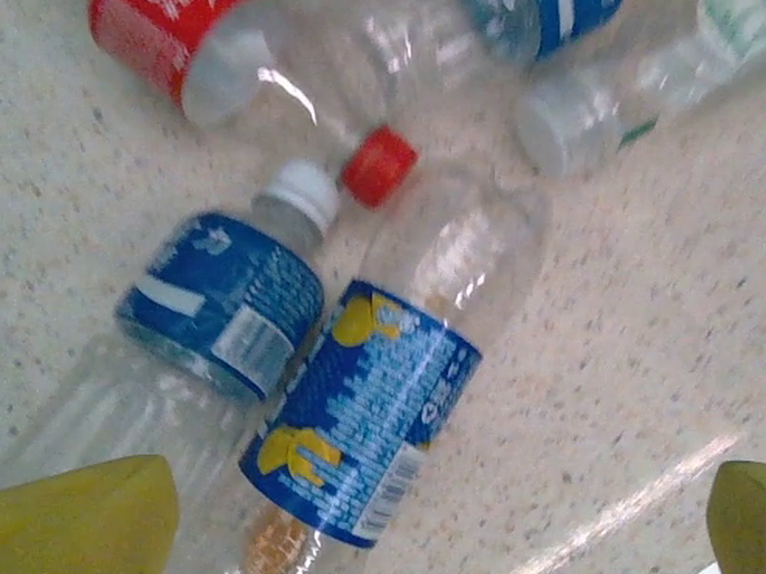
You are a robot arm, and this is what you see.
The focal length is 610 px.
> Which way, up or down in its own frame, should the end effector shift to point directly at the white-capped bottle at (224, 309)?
down
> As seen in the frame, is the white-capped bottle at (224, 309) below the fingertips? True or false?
false
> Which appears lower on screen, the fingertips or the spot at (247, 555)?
the spot at (247, 555)
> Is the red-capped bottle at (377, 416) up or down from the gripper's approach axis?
down
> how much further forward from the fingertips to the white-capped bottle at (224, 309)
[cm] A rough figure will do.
10 cm
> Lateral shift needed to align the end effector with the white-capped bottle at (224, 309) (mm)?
left: 70 mm
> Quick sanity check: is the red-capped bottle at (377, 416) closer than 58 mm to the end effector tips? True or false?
false
